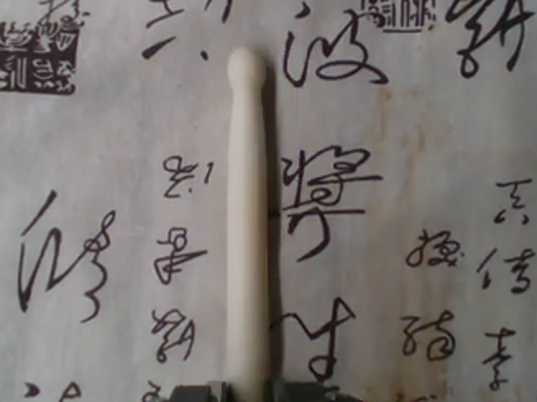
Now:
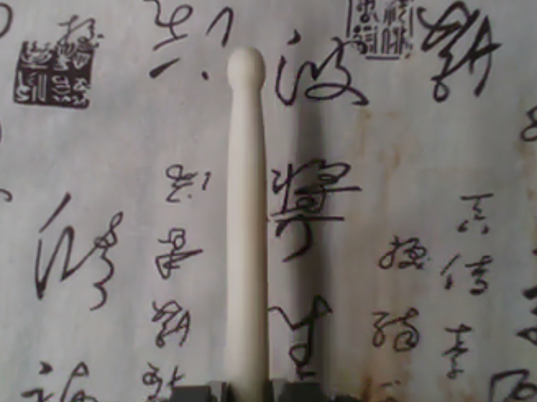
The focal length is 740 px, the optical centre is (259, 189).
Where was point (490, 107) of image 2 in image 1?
[524, 82]
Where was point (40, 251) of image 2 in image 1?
[23, 257]
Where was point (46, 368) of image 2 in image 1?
[33, 390]
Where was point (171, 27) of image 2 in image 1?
[165, 2]
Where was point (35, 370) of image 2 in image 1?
[20, 392]
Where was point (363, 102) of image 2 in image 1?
[382, 80]
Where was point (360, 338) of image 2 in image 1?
[388, 347]
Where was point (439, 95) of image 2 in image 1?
[467, 71]
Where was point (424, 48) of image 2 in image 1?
[449, 19]
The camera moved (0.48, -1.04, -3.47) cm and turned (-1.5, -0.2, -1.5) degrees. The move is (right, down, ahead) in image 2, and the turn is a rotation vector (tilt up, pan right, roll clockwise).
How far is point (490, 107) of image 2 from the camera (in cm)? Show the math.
Same point in image 1: (524, 82)
Lens distortion: small
Corrected for the turn = (524, 82) rotated by (1.5, 0.2, 1.5) degrees = (531, 69)
Shift in x = 531 - 490 = 41 px
Pixels from centre = 531 - 259 = 272 px
Depth = (focal length * move right - pixels from centre * move ahead) / shift = (740 * 0.48 - 272 * (-3.47)) / 41 = (355.2 - (-943.84)) / 41 = 1299.04 / 41 = 31.7 cm
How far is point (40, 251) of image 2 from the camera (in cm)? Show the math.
Same point in image 1: (23, 257)
Lens distortion: small
Corrected for the turn = (23, 257) rotated by (1.5, 0.2, 1.5) degrees = (25, 231)
Shift in y = 231 - 251 = -20 px
Pixels from centre = 231 - 189 = 42 px
Depth = (focal length * move down - pixels from centre * move ahead) / shift = (740 * (-1.04) - 42 * (-3.47)) / (-20) = (-769.6 - (-145.74)) / (-20) = -623.86 / (-20) = 31.2 cm
